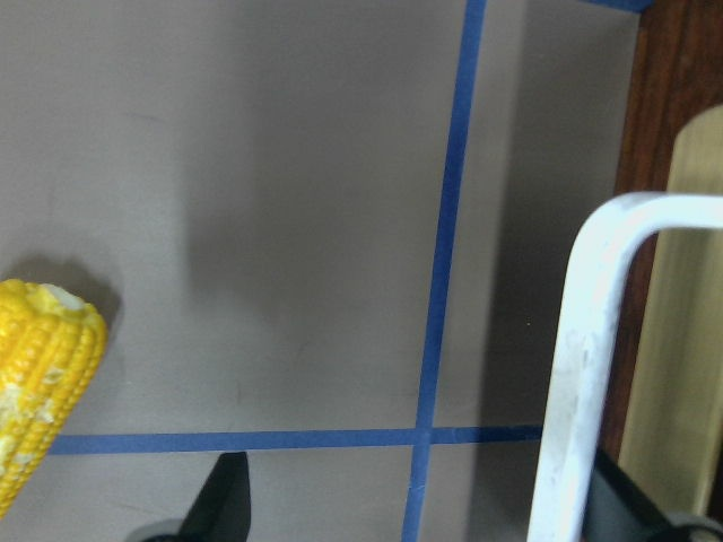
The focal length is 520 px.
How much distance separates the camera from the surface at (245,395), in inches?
About 10.4 inches from the camera.

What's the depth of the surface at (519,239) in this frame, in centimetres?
Roughly 28.2 centimetres from the viewpoint.

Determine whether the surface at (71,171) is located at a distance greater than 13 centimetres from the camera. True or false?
True.

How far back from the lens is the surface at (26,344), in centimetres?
19.2 centimetres or so.

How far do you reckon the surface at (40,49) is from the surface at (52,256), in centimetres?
8.6 centimetres

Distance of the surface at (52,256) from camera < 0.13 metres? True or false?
False.

